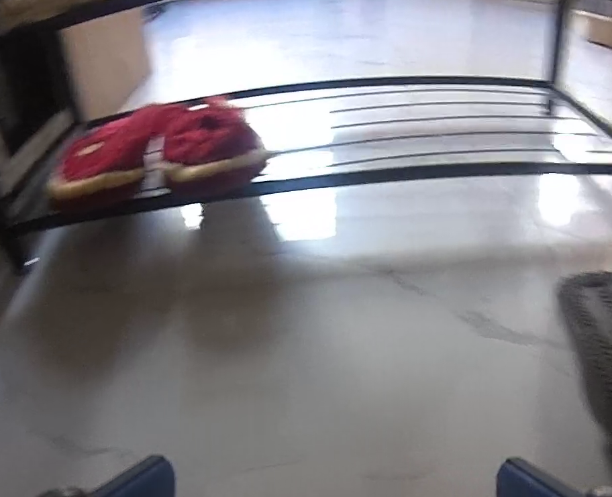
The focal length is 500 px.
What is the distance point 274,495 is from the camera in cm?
28.0

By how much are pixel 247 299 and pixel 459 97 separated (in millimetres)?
568

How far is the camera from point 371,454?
0.298 meters

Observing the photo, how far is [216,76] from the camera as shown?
1033mm

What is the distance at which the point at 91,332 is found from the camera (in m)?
0.414

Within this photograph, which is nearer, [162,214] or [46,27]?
[46,27]

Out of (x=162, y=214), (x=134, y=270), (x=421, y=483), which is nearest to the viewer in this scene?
(x=421, y=483)

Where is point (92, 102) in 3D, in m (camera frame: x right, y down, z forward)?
(-0.371, -0.269, 0.794)

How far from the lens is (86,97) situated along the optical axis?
76.6cm

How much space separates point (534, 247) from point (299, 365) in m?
0.266

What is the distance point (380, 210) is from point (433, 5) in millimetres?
1533

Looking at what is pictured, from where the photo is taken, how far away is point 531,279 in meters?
0.421

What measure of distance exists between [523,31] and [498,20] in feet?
0.556

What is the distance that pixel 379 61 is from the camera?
1029 mm

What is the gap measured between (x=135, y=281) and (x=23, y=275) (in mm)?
159

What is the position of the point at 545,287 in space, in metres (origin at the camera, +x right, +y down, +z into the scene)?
(0.216, 0.029, 0.412)

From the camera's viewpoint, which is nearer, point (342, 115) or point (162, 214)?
point (162, 214)

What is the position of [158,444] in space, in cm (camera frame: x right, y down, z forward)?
(-10.5, 13.2, 31.6)

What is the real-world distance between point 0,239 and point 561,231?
1.973 ft

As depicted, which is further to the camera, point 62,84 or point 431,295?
point 62,84

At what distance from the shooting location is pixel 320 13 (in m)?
1.595

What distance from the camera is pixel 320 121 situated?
0.724 meters

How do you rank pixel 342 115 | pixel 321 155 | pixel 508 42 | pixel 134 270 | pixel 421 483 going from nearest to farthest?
pixel 421 483 → pixel 134 270 → pixel 321 155 → pixel 342 115 → pixel 508 42
